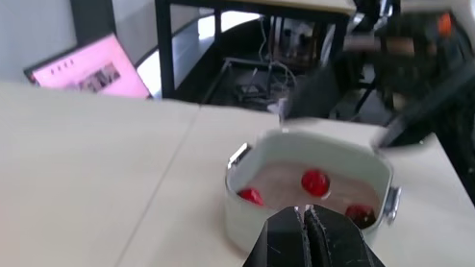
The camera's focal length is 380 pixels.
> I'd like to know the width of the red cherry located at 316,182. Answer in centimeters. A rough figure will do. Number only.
3
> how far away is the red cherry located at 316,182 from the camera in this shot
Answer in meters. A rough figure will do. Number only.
0.40
